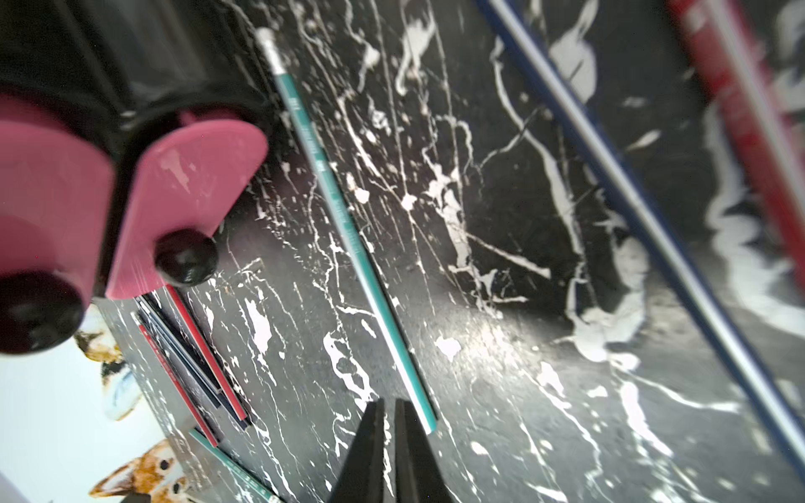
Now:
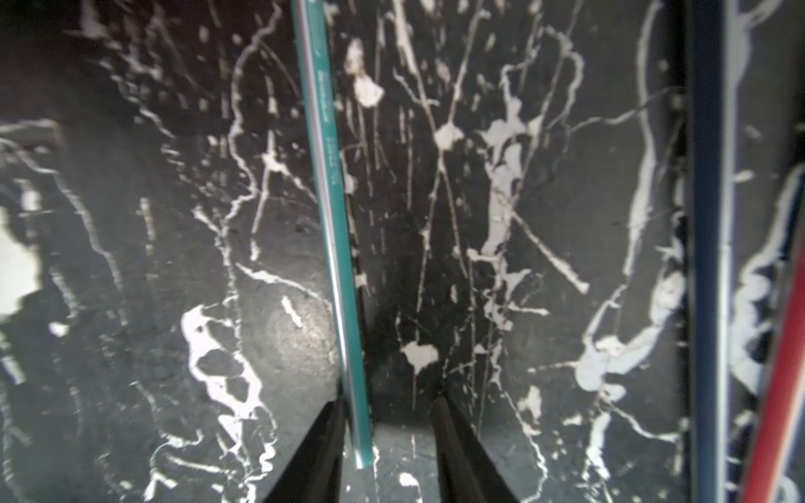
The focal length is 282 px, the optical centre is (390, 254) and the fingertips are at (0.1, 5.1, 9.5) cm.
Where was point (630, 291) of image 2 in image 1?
[590, 266]
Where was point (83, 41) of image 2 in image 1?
[260, 221]
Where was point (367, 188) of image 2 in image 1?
[379, 246]
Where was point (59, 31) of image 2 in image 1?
[253, 220]
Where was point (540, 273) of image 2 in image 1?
[505, 269]
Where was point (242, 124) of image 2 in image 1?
[318, 233]
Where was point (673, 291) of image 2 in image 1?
[635, 256]
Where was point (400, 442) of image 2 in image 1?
[461, 416]
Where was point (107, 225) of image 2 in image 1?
[285, 299]
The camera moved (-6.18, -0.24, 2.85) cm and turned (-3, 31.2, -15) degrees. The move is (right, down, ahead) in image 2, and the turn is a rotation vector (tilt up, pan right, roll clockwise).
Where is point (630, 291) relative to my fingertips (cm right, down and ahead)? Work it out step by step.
In image 1: (590, 266)
Lens distortion: small
With the camera's turn undone = (590, 266) rotated by (3, -31.2, 15) degrees = (406, 274)
Disparity in x = 406 - 630 = -224 px
Pixels from centre = 406 - 390 = 16 px
Depth = (focal length × move right - pixels from centre × move ahead) / disparity = (282 × (-6.18) - 16 × 2.85) / (-224) = (-1742.76 - 45.6) / (-224) = -1788.36 / (-224) = 8.0 cm
Right of the camera = (x - centre x) × depth / focal length = (630 - 390) × 8.0 / 282 = 6.8 cm
Down from the camera = (y - centre y) × depth / focal length = (291 - 254) × 8.0 / 282 = 1.0 cm
Offset = (right, down, depth) - fingertips = (6.8, 1.0, 8.0) - (0.1, 5.1, 9.5) = (6.7, -4.1, -1.5) cm
Between the fingers? no
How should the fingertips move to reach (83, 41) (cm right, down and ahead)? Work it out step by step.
In image 1: (260, 221)
Lens distortion: small
With the camera's turn undone = (260, 221) rotated by (3, -31.2, 15) degrees = (0, 100)
Disparity in x = 0 - 83 = -83 px
Pixels from centre = 0 - 390 = -390 px
Depth = (focal length × move right - pixels from centre × move ahead) / disparity = (282 × (-6.18) - (-390) × 2.85) / (-83) = (-1742.76 - (-1111.5)) / (-83) = -631.26 / (-83) = 7.6 cm
Right of the camera ≈ -8.3 cm
Down from the camera ≈ -5.4 cm
Offset = (right, down, depth) - fingertips = (-8.3, -5.4, 7.6) - (0.1, 5.1, 9.5) = (-8.4, -10.5, -1.9) cm
Between the fingers? no
